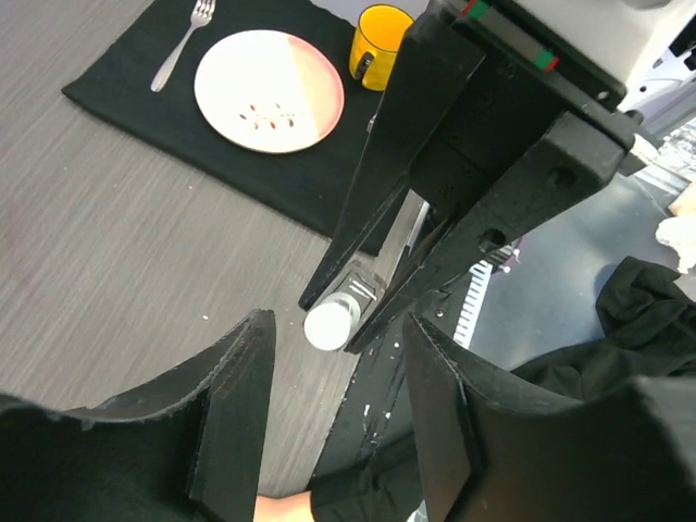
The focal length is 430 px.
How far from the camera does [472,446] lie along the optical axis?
0.067 m

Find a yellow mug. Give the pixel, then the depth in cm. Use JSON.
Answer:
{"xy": [381, 46], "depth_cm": 58.7}

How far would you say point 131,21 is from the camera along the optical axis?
613mm

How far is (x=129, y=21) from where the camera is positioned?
0.613m

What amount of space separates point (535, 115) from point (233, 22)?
65.1cm

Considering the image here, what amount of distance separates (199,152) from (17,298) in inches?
10.56

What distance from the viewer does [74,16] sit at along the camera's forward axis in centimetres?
59.7

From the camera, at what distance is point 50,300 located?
18.83 inches

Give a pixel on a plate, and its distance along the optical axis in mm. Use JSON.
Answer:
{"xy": [269, 89], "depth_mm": 610}

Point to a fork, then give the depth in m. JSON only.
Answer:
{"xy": [166, 70], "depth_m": 0.590}

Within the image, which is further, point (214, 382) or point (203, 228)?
point (203, 228)

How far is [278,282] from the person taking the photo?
539mm

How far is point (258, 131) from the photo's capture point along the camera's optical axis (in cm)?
58.4

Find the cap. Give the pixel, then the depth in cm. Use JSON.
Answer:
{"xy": [332, 324], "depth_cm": 14.0}

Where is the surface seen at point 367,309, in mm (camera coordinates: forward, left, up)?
(175, -7, -19)

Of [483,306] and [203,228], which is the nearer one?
[203,228]

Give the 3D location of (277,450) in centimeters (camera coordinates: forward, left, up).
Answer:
(47.8, 8.0, -21.1)

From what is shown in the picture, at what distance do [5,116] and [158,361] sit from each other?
0.371 metres

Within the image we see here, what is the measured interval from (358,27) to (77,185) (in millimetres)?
423

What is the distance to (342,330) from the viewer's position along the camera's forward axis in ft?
0.462

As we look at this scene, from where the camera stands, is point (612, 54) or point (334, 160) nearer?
point (612, 54)
